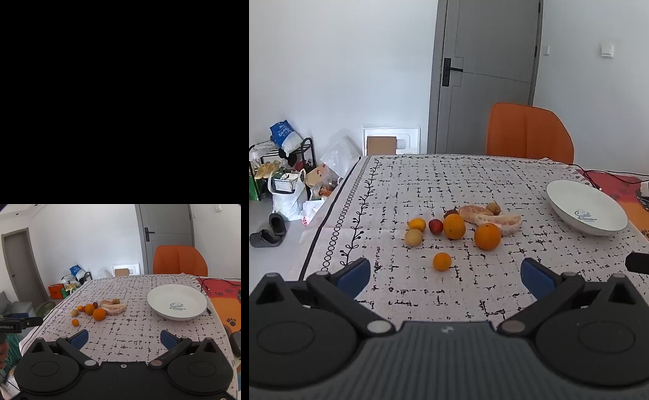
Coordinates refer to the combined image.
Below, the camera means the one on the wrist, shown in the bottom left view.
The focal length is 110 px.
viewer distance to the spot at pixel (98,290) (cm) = 55.6
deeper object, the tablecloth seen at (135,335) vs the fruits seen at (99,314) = fruits
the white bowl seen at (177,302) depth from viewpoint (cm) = 36.6
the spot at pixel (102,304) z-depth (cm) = 39.9
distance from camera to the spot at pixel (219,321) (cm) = 24.1
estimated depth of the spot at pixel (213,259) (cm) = 90.5
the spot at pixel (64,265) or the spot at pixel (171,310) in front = spot at pixel (171,310)
